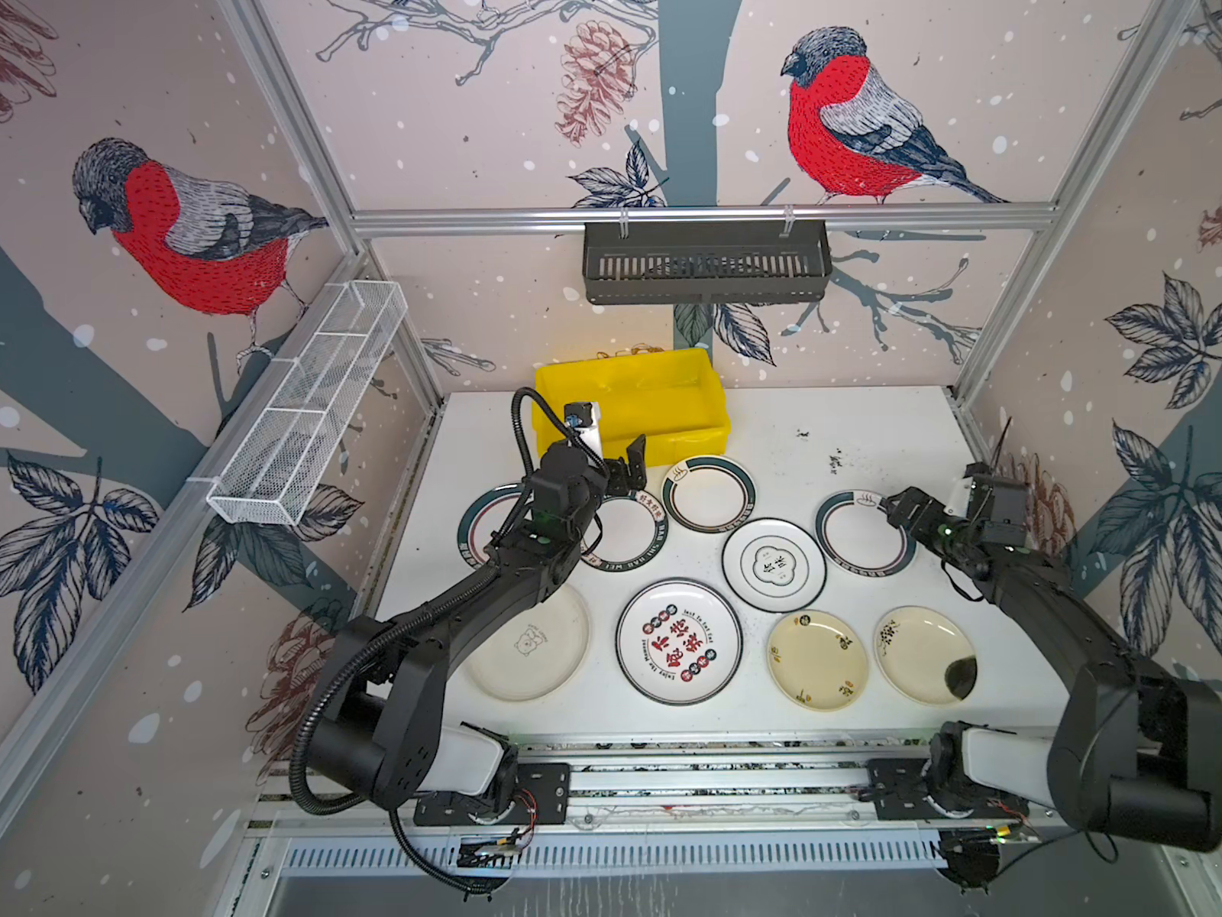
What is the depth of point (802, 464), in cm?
112.4
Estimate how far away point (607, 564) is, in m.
0.96
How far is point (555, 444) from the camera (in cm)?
80.1
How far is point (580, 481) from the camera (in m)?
0.66
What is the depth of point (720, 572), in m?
0.95
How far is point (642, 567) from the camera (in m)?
0.96
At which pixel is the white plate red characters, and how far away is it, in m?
(679, 641), 0.880 m
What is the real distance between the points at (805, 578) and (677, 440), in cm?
35.0
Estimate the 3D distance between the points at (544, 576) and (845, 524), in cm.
60.9
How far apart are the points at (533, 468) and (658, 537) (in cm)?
40.6
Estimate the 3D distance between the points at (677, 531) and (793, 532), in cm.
20.9
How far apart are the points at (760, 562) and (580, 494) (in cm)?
42.7
